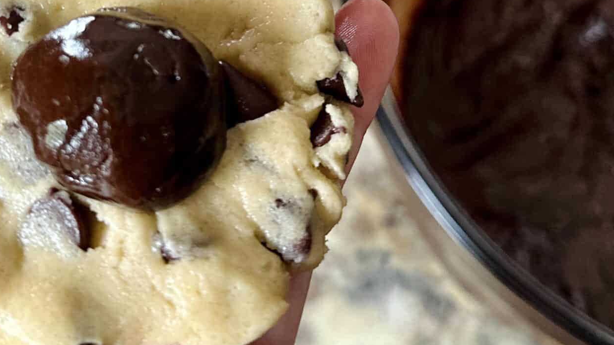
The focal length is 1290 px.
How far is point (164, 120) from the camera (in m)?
0.180
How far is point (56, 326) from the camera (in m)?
0.188
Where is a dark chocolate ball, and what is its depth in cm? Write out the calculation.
Position in the image: (123, 108)
Edges: (23, 55), (220, 156)
Size in pixels = √((220 - 23)² + (156 - 55)²) = 221 px
Real size ≈ 3.1 cm
Depth = focal length × real size / size in pixels = 1290 × 3.1 / 221 = 18.1 cm
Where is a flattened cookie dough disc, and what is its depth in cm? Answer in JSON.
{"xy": [20, 209], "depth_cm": 19.6}
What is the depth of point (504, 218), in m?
0.265
